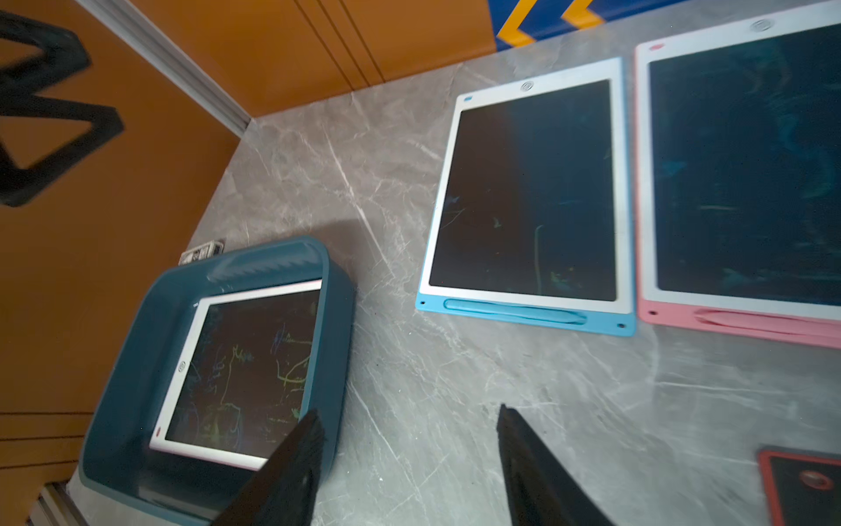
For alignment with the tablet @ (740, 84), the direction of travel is right.
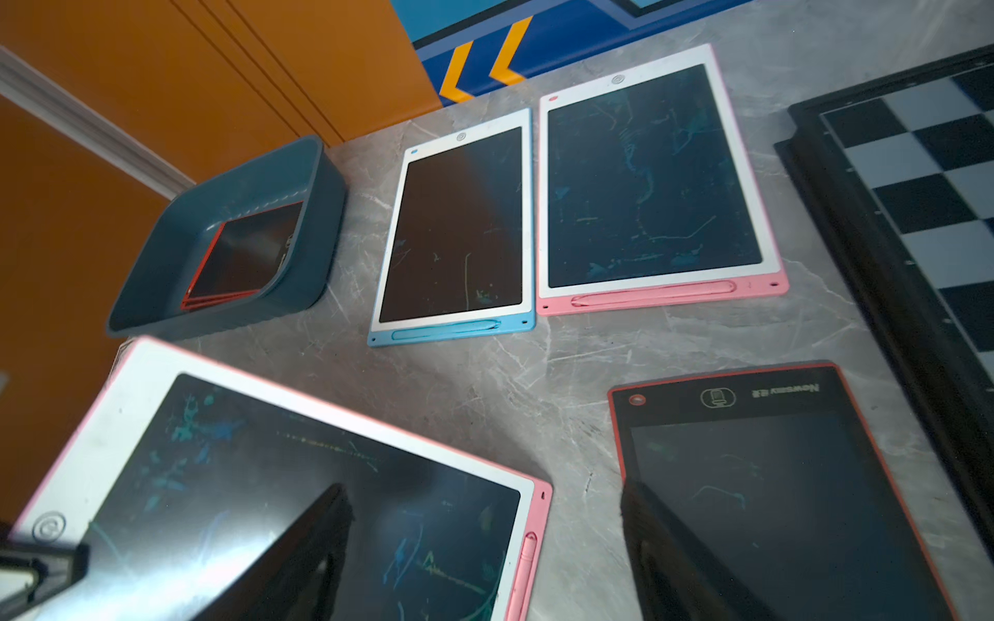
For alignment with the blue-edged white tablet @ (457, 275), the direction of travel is left.
